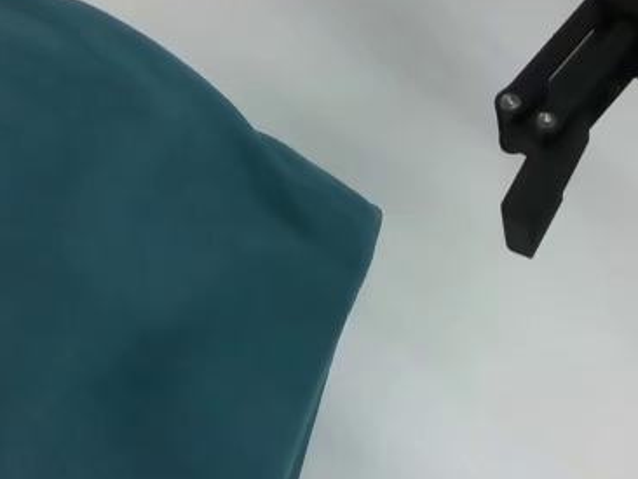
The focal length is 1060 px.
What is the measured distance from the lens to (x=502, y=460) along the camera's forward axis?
0.37 metres

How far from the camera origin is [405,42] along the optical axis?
0.52m

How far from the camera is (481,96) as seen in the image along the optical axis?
0.53 meters

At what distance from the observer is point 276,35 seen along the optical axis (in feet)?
1.55

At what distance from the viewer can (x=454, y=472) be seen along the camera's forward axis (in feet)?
1.18

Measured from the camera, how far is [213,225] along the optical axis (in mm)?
313

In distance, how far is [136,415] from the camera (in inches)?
10.24

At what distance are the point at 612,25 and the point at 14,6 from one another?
0.591ft

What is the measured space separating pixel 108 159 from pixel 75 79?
1.12 inches

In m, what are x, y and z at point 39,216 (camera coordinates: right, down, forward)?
(-0.074, -0.006, 0.280)

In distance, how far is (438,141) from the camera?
18.97 inches

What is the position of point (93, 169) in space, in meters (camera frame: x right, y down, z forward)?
(-0.064, -0.020, 0.298)

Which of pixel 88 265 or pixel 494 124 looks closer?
pixel 88 265

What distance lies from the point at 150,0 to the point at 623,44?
0.26m

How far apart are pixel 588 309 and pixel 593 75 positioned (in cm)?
24.5

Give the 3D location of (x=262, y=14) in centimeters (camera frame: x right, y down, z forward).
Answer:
(-2.5, -10.0, 47.7)

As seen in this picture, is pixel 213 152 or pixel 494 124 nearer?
pixel 213 152

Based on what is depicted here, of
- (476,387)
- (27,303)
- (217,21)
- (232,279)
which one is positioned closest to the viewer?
(27,303)

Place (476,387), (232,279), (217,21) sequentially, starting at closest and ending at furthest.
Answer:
1. (232,279)
2. (476,387)
3. (217,21)

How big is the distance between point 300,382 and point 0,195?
97mm

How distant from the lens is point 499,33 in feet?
1.88

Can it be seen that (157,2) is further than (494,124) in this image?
No

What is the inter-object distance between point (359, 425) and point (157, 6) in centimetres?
20.1
